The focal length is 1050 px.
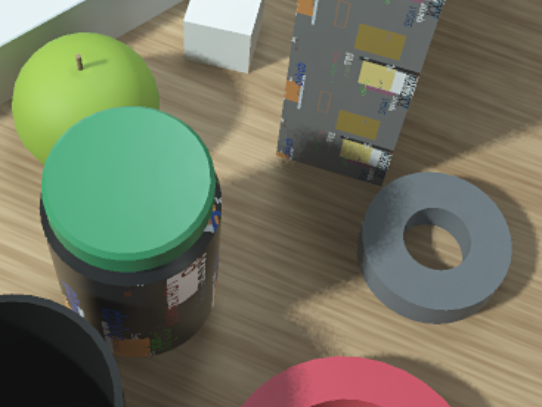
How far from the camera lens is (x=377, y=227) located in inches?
19.53

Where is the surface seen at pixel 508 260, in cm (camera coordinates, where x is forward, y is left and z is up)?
(49.3, -11.1, -2.6)

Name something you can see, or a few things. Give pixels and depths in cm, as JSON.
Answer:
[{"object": "jar", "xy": [133, 227], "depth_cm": 38.6}, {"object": "block", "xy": [223, 19], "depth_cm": 52.4}]

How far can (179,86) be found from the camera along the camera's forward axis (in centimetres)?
54.6

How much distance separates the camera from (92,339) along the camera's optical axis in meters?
0.387

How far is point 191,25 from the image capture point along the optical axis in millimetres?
524

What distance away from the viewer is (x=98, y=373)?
42.9 cm

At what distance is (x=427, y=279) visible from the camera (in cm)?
48.6

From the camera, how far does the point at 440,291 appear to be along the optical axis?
48.4 centimetres

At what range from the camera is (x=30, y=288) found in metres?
0.492
